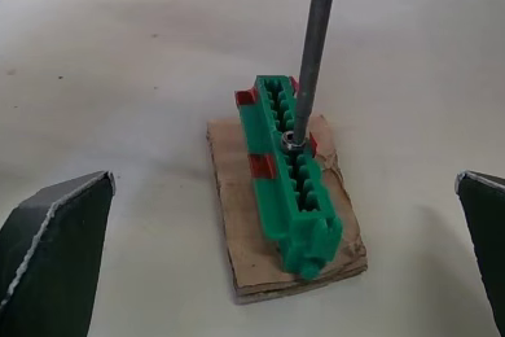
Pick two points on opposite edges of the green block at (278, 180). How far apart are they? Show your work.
Real span: about 1.4 cm
Endpoints: (254, 189), (318, 166)
Apparent span = sqrt((318 - 254)^2 + (189 - 166)^2) = 68 px
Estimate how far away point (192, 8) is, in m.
0.178
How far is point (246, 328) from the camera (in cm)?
9.4
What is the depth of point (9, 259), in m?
0.065
